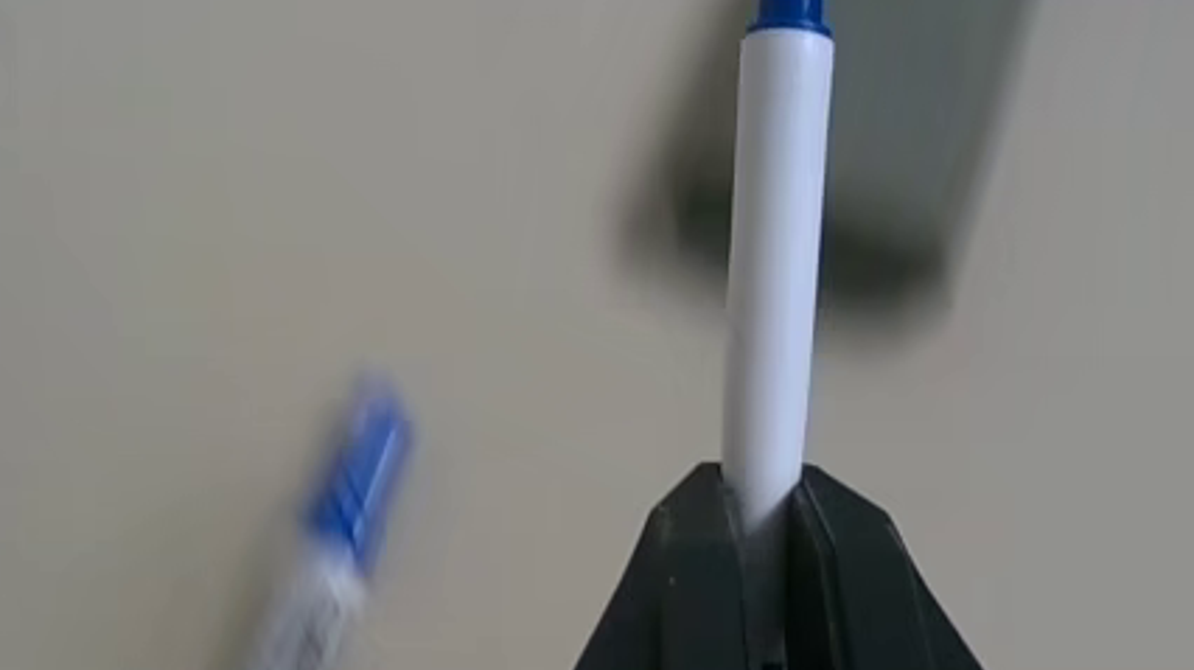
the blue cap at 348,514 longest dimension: 34 millimetres
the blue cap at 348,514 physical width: 14 millimetres
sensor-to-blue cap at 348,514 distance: 211 millimetres
